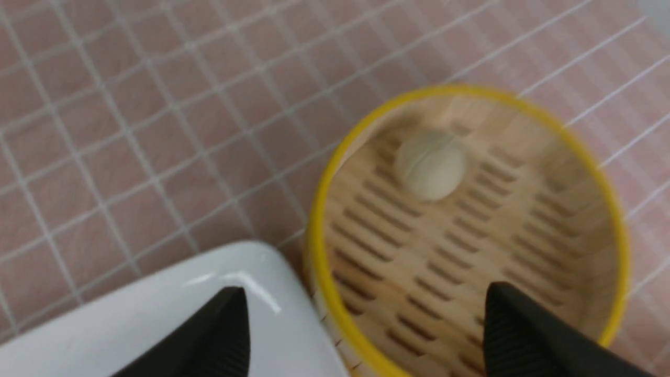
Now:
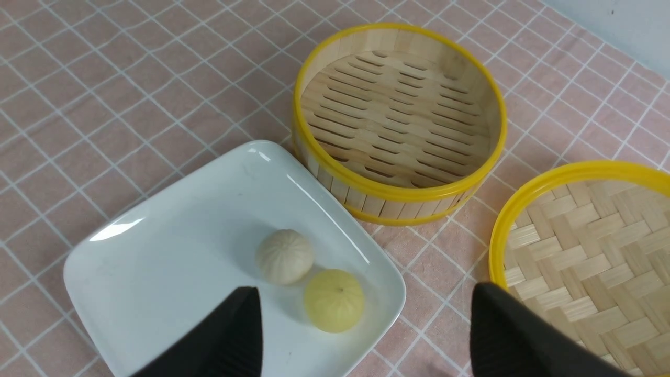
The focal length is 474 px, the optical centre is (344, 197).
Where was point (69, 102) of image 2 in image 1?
[17, 120]
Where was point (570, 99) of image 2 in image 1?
out of view
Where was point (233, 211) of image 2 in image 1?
hidden
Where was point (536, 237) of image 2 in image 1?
out of view
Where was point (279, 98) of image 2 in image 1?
[302, 164]
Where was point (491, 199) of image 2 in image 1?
out of view
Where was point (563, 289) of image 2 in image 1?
out of view
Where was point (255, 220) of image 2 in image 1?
hidden
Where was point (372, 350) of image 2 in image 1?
out of view
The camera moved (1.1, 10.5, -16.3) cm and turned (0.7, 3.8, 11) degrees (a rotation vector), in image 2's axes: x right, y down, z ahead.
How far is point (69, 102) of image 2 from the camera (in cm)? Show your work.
In image 1: (17, 120)
Lens distortion: small
Corrected for the turn = (17, 120) rotated by (-0.7, -3.8, -11) degrees = (-40, 192)
Disparity in x = -40 - 69 = -109 px
Pixels from centre = -40 - 344 = -384 px
Depth = (focal length × move right - pixels from centre × move ahead) / disparity = (474 × 1.1 - (-384) × (-16.3)) / (-109) = (521.4 - 6259.2) / (-109) = -5737.8 / (-109) = 52.6 cm
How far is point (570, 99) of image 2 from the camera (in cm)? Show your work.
In image 1: out of view, so can't triangulate
Depth ≈ 61.6 cm
